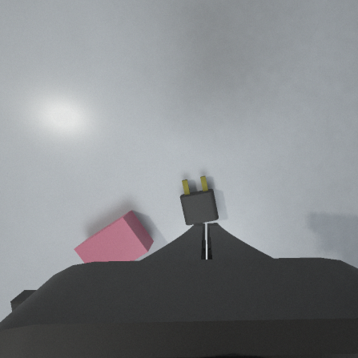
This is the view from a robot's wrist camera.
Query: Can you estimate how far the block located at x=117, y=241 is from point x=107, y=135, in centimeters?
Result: That's roughly 12.4 centimeters.
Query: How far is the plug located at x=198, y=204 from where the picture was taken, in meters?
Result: I'd estimate 0.245 meters.
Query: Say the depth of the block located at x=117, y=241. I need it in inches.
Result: That's 10.0 inches.
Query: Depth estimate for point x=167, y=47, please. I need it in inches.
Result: Maybe 9.4 inches.
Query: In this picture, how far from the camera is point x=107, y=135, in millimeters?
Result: Point x=107, y=135 sits about 264 millimeters away.
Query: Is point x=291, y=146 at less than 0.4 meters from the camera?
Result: Yes.
